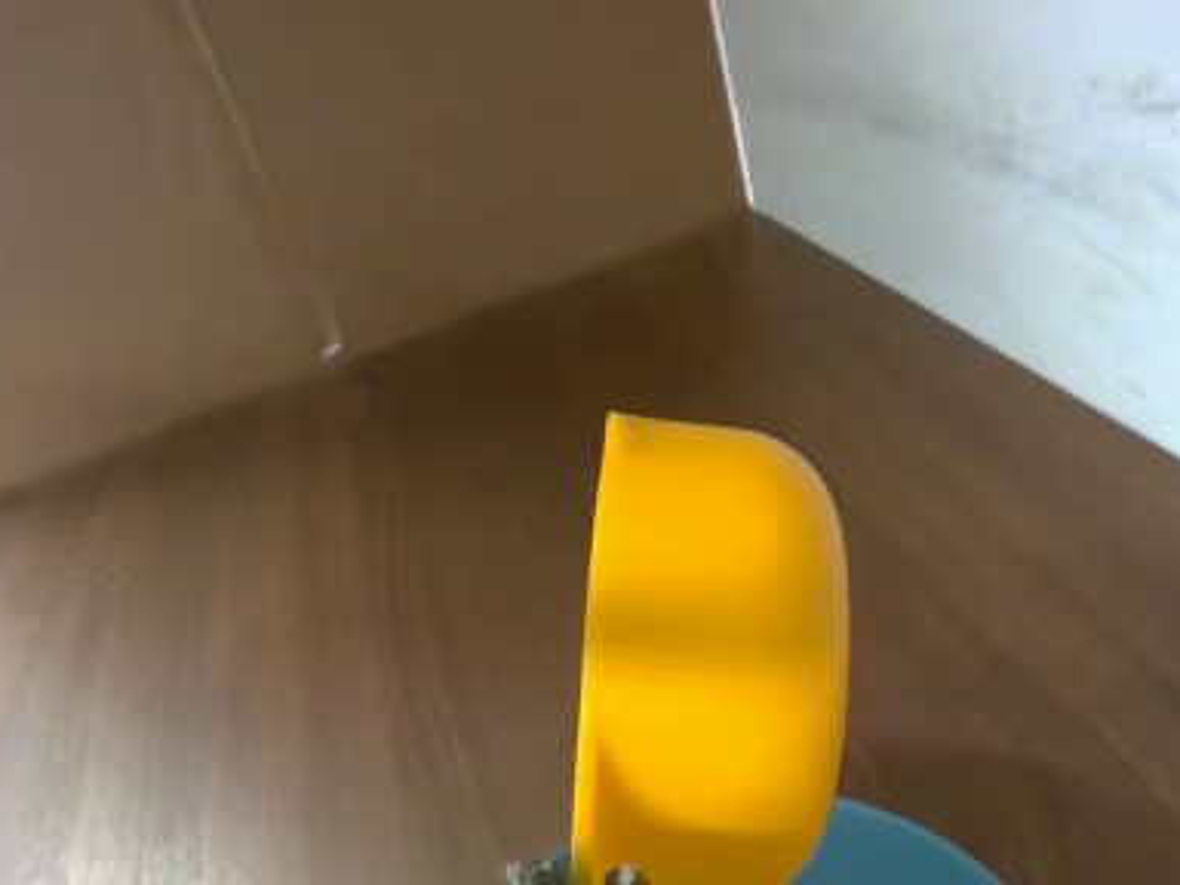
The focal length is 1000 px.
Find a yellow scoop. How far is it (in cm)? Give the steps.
Pixel: (717, 619)
Edges: (586, 657), (847, 676)
Span in the image = sqrt((847 - 586)^2 + (676 - 657)^2) = 262 px
Physical span ≈ 3.0 cm
Distance from the camera = focal length * physical span / span in the image = 1000 * 3.0 / 262 = 11.5 cm
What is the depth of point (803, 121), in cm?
78.6
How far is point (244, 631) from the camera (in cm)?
61.3
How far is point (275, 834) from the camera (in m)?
0.469
